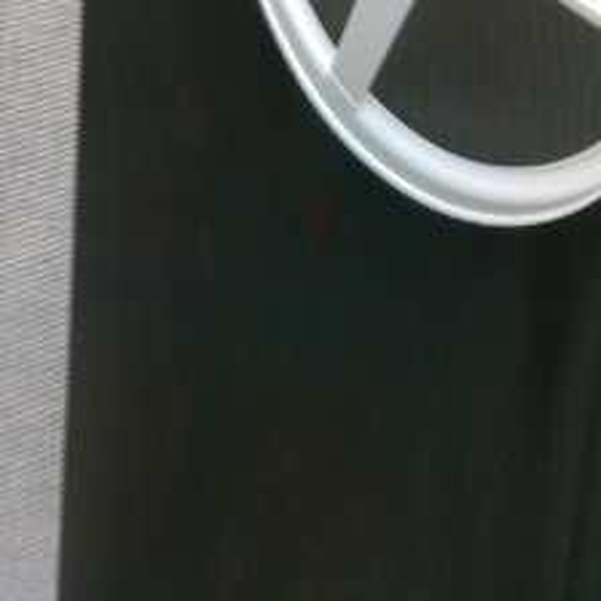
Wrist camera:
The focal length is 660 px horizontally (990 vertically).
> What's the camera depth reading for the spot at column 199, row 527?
Roughly 32.8 centimeters
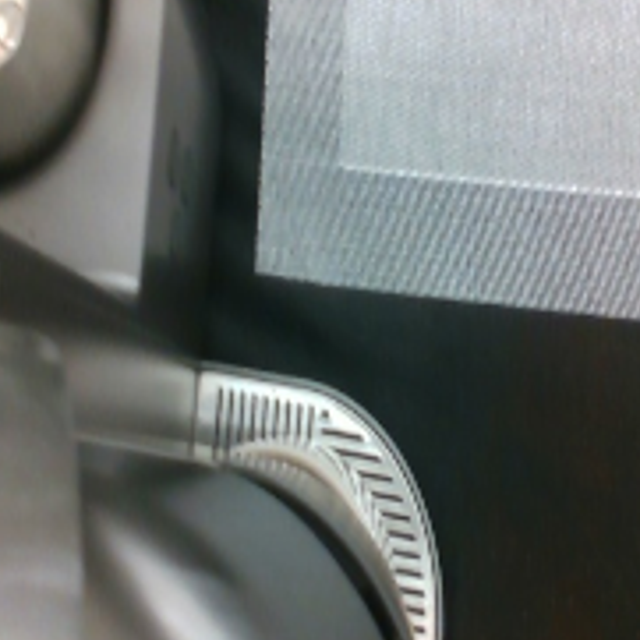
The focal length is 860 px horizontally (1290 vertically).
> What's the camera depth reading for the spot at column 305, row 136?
Roughly 45.7 centimeters
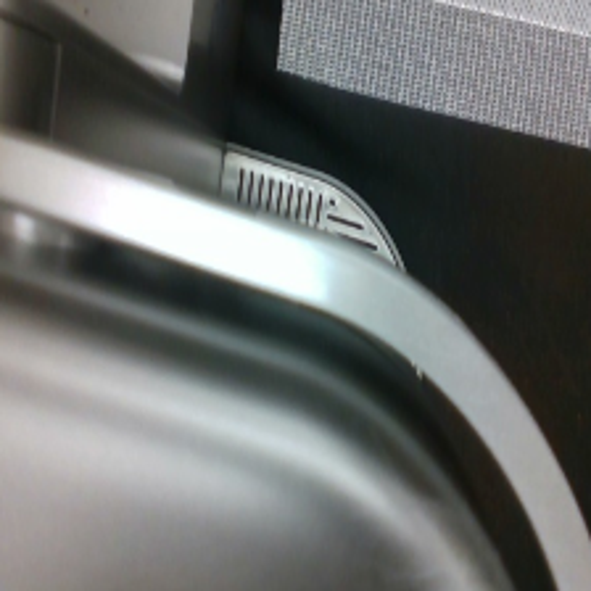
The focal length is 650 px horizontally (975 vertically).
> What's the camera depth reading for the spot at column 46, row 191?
Roughly 10.4 centimeters
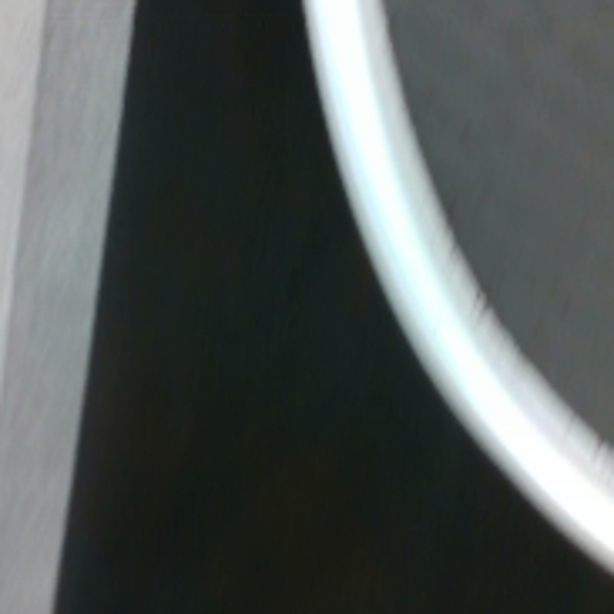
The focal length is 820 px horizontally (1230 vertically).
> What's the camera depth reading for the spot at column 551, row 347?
Roughly 23.5 centimeters
